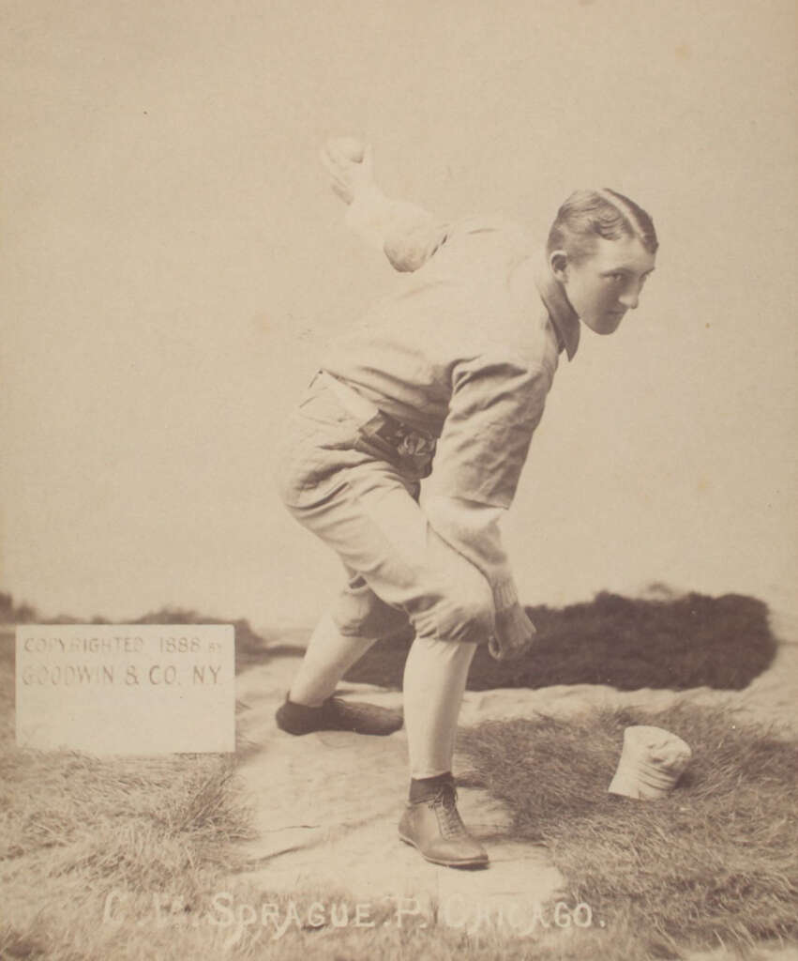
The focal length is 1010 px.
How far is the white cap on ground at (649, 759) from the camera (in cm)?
185.3
